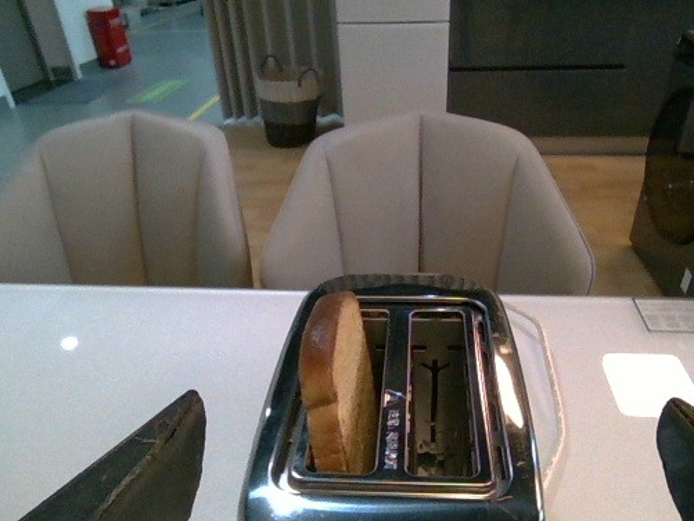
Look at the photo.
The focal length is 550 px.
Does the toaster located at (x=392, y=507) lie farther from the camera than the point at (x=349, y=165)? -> no
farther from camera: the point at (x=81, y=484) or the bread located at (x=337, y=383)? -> the bread located at (x=337, y=383)
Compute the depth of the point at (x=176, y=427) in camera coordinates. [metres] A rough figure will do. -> 0.09 meters
